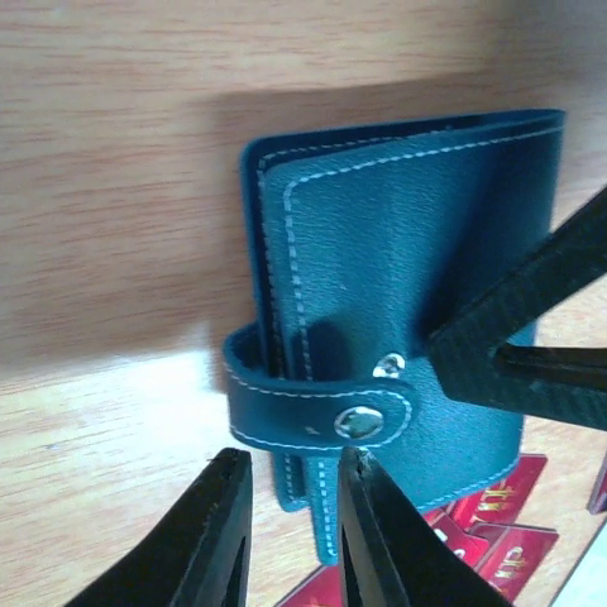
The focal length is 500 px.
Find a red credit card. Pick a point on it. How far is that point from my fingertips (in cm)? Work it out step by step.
Where the fingertips would meet: at (295, 475), depth ~ 9.5 cm
Red credit card: at (496, 505), depth ~ 18.1 cm
Forward = object depth - fingertip depth = 18.1 - 9.5 = 8.6 cm
Right of the fingertips ~ 7.5 cm
Down from the fingertips ~ 4.2 cm
Distance = sqrt(forward**2 + right**2 + down**2) = sqrt(8.6**2 + 7.5**2 + 4.2**2) = 12.2 cm
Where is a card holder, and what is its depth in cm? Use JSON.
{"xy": [381, 226], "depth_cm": 10.1}
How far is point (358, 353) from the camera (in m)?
0.111
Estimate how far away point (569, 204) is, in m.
0.139
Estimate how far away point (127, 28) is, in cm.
8.7
